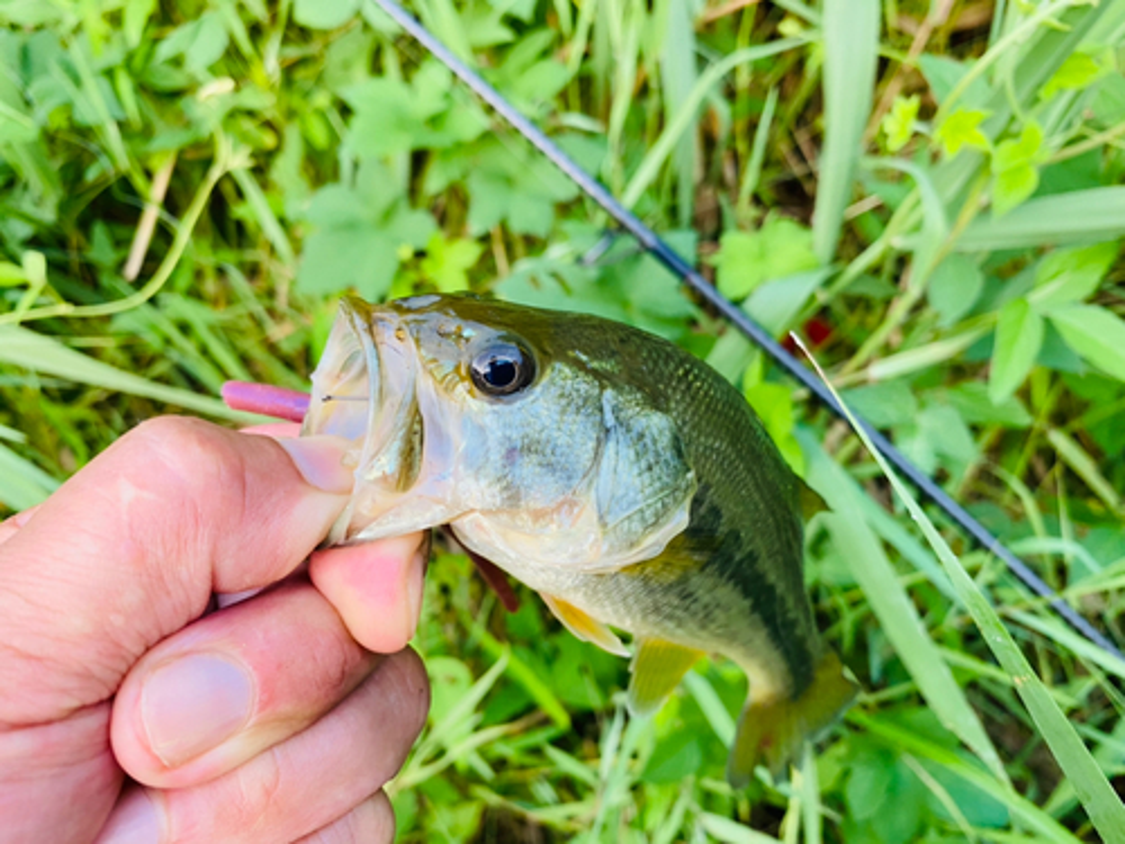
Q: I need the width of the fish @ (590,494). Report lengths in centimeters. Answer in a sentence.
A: The width of the fish @ (590,494) is 3.9cm.
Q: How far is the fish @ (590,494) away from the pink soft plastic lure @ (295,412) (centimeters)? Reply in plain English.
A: Straight-line distance, the fish @ (590,494) to the pink soft plastic lure @ (295,412): 4.5cm.
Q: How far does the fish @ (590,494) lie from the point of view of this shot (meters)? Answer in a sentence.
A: The camera sees the fish @ (590,494) at a depth of 0.123m.
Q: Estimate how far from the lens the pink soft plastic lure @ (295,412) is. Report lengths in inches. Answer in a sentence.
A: The pink soft plastic lure @ (295,412) is at a depth of 5.1in.
